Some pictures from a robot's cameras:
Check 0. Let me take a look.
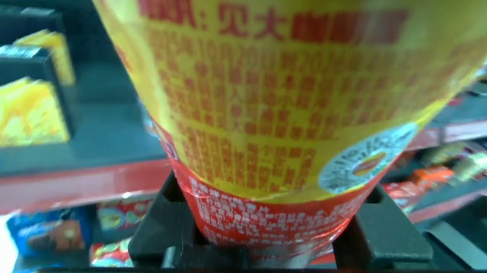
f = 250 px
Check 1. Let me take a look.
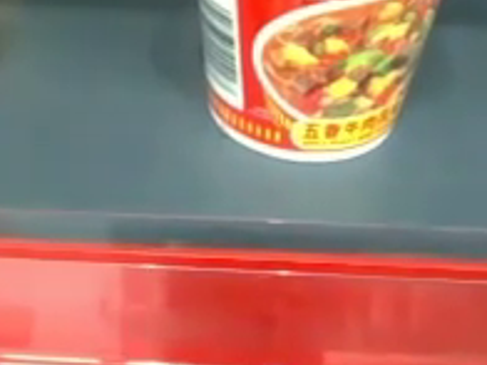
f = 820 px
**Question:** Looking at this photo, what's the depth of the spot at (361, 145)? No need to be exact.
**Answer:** Roughly 259 millimeters.

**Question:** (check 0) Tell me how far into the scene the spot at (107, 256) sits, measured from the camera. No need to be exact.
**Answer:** Roughly 500 millimeters.

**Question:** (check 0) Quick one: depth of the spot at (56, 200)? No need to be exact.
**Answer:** Roughly 262 millimeters.

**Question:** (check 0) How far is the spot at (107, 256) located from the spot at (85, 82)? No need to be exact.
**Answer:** Roughly 351 millimeters.

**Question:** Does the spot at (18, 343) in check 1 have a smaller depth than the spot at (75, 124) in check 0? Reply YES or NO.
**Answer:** YES.

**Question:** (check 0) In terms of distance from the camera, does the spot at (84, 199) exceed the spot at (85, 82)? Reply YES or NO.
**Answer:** NO.

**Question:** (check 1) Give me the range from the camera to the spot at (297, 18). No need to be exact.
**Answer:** Roughly 222 millimeters.

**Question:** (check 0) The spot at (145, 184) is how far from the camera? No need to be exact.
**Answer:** Roughly 293 millimeters.

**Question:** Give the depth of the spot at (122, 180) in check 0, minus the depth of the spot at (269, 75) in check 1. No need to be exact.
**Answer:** 43 millimeters.

